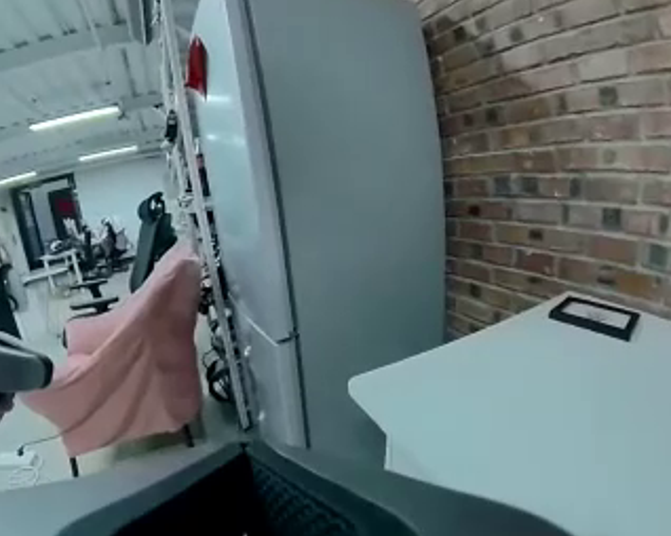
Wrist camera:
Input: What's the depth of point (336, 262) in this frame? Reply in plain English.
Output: Looking through the camera, point (336, 262) is about 76.2 centimeters away.
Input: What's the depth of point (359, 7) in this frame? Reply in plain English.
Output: Looking through the camera, point (359, 7) is about 70.3 centimeters away.
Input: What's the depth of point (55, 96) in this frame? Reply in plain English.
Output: Looking through the camera, point (55, 96) is about 267.1 centimeters away.
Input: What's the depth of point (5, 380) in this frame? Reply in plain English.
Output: Looking through the camera, point (5, 380) is about 13.2 centimeters away.
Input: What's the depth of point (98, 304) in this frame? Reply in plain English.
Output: Looking through the camera, point (98, 304) is about 128.4 centimeters away.
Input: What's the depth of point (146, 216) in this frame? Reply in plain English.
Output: Looking through the camera, point (146, 216) is about 168.0 centimeters away.
